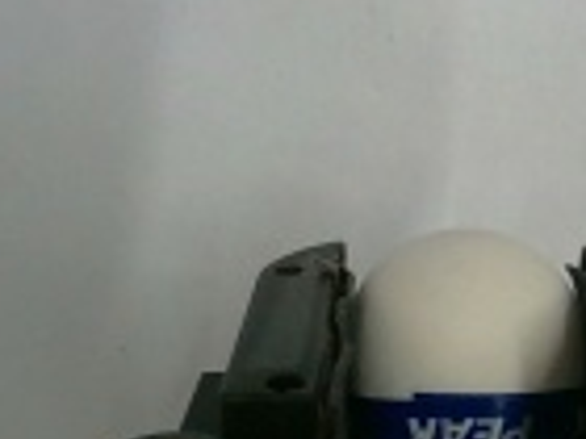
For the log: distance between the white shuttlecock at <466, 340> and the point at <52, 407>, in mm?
Around 102 millimeters, point to point.
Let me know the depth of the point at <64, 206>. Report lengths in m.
Its depth is about 0.15 meters.
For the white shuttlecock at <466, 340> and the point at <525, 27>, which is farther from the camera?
the point at <525, 27>
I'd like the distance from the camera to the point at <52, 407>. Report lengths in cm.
Roughly 16 centimeters from the viewpoint.
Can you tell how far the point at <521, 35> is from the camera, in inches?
Estimated at 6 inches.
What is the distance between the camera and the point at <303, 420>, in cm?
7 centimeters from the camera.
